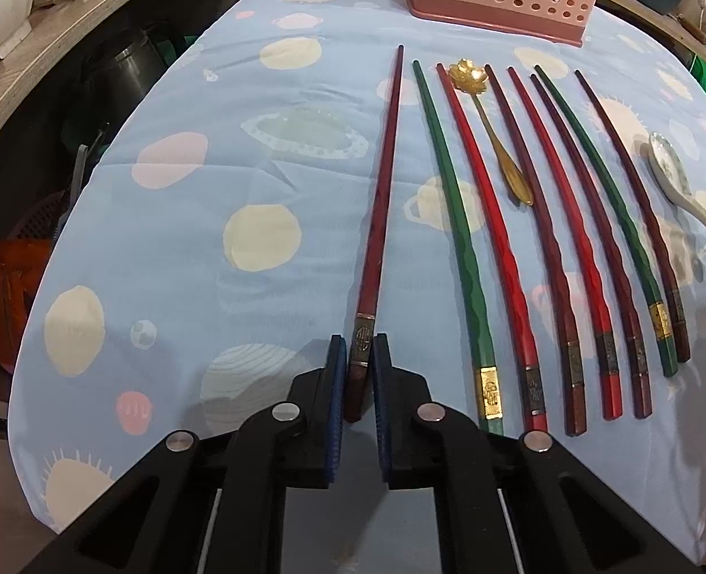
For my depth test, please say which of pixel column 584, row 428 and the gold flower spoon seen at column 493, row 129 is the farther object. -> gold flower spoon seen at column 493, row 129
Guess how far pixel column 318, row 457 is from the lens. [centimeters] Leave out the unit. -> 6.8
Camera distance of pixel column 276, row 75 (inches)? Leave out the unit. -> 7.7
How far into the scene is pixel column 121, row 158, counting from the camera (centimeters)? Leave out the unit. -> 17.2
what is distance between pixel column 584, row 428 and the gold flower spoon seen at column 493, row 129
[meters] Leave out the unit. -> 0.166
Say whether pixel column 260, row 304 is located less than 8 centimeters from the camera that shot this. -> no
